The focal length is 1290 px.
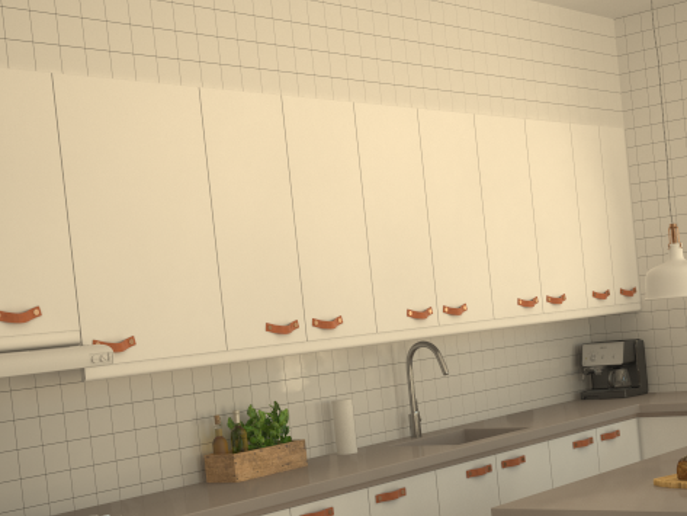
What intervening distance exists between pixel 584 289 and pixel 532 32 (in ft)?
4.14

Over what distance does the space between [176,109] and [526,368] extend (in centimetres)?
268

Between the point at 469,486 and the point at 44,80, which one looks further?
the point at 469,486

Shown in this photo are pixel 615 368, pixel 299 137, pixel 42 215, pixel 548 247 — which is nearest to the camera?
pixel 42 215

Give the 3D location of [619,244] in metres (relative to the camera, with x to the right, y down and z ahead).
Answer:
(1.42, -0.07, 6.59)

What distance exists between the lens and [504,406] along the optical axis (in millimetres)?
6260

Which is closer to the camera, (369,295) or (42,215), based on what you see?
(42,215)

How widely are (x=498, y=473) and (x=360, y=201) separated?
1.25 metres

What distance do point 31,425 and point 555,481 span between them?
235 cm

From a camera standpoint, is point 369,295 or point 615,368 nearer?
point 369,295

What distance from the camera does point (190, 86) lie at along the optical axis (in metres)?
4.52

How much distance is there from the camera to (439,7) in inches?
222

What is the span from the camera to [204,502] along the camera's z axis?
421 cm

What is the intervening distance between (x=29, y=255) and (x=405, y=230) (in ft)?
5.91

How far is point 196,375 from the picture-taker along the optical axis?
4.83 m

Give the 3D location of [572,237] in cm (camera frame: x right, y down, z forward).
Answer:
(112, -10, 626)

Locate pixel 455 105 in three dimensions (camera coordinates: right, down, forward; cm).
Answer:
(49, -66, 566)

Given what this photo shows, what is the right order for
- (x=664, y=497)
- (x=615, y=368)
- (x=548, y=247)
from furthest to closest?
(x=615, y=368) > (x=548, y=247) > (x=664, y=497)

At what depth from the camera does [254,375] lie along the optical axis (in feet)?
16.6

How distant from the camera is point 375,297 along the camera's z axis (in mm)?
5117

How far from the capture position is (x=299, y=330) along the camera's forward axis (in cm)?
478

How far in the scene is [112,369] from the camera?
4.14 metres

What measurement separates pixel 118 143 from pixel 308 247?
910mm
